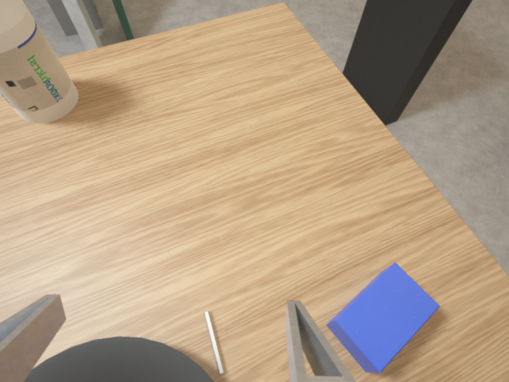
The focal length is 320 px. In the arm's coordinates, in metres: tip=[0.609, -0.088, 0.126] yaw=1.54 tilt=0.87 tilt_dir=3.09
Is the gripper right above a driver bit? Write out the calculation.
Driver bit: at (214, 342)
Spot straight below the gripper: (212, 339)
Error right in the picture ≈ 0.001 m
Error up in the picture ≈ -0.002 m
Picture right, in the arm's axes = (cos(yaw), sin(yaw)) = (cos(1.54), sin(1.54)) = (0.031, 1.000)
Picture up, in the arm's axes = (-sin(yaw), cos(yaw)) = (-1.000, 0.031)
Move = error right × picture right + error up × picture up = 0.001 × (0.031, 1.000) + (-0.002) × (-1.000, 0.031) = (0.002, 0.001) m
Goal = tip + move = (0.609, -0.088) + (0.002, 0.001) = (0.611, -0.087) m
Distance to move = √(0.002² + 0.001²) = 0.002 m
Lined up (within 0.02 m)? 0.002 < 0.02, so yes
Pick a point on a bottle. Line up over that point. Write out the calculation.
Bottle: at (31, 68)
Spot straight below the gripper: (212, 339)
Error right in the picture ≈ -0.148 m
Error up in the picture ≈ 0.177 m
Picture right, in the arm's axes = (cos(yaw), sin(yaw)) = (cos(1.54), sin(1.54)) = (0.031, 1.000)
Picture up, in the arm's axes = (-sin(yaw), cos(yaw)) = (-1.000, 0.031)
Move = error right × picture right + error up × picture up = -0.148 × (0.031, 1.000) + 0.177 × (-1.000, 0.031) = (-0.182, -0.143) m
Goal = tip + move = (0.609, -0.088) + (-0.182, -0.143) = (0.427, -0.231) m
Distance to move = √((-0.182)² + (-0.143)²) = 0.231 m
Already lined up (within 0.02 m)? 0.231 ≥ 0.02, so no
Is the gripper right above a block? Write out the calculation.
Block: at (382, 318)
Spot straight below the gripper: (212, 339)
Error right in the picture ≈ 0.099 m
Error up in the picture ≈ 0.012 m
Picture right, in the arm's axes = (cos(yaw), sin(yaw)) = (cos(1.54), sin(1.54)) = (0.031, 1.000)
Picture up, in the arm's axes = (-sin(yaw), cos(yaw)) = (-1.000, 0.031)
Move = error right × picture right + error up × picture up = 0.099 × (0.031, 1.000) + 0.012 × (-1.000, 0.031) = (-0.009, 0.099) m
Goal = tip + move = (0.609, -0.088) + (-0.009, 0.099) = (0.600, 0.011) m
Distance to move = √((-0.009)² + 0.099²) = 0.099 m
Lined up (within 0.02 m)? 0.099 ≥ 0.02, so no
